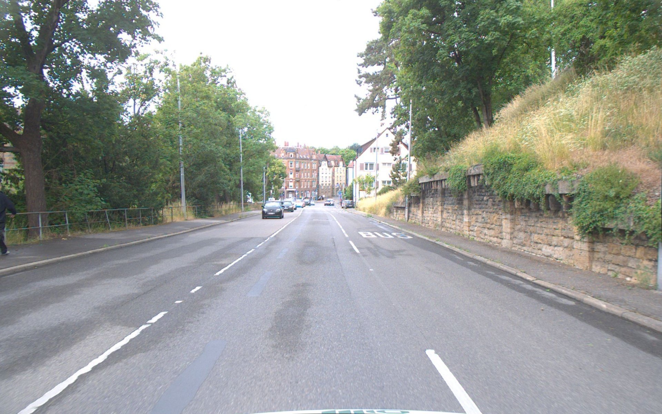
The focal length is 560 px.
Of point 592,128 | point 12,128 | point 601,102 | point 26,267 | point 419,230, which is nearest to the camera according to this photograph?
point 26,267

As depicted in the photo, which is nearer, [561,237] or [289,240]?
[561,237]

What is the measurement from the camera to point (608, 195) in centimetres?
1093

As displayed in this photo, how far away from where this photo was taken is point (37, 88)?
16.8 m

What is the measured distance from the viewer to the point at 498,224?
18.9 m

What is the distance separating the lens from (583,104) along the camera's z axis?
16423 mm

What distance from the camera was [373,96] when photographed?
1969 inches

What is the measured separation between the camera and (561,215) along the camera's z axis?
13.8 metres

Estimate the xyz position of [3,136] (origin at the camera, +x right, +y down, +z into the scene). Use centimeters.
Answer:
(-1233, -236, 2066)

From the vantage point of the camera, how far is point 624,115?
14436 millimetres

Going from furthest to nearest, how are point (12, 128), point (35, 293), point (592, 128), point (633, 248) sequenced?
1. point (12, 128)
2. point (592, 128)
3. point (633, 248)
4. point (35, 293)

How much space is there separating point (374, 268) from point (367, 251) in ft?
13.9

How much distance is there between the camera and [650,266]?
9.46 m

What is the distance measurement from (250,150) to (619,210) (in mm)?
68276

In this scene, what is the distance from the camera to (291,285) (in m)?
9.83

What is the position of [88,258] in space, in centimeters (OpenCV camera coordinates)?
(-652, 137, 1460)

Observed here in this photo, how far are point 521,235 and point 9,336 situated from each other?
45.5ft

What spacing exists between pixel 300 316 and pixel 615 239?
736 cm

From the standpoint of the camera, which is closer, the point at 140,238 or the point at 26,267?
the point at 26,267

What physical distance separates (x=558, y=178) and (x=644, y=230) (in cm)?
381

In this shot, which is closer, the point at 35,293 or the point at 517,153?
the point at 35,293

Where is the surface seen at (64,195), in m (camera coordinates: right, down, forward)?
(-10.33, -0.30, 21.16)

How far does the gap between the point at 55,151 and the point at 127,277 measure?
55.8 ft
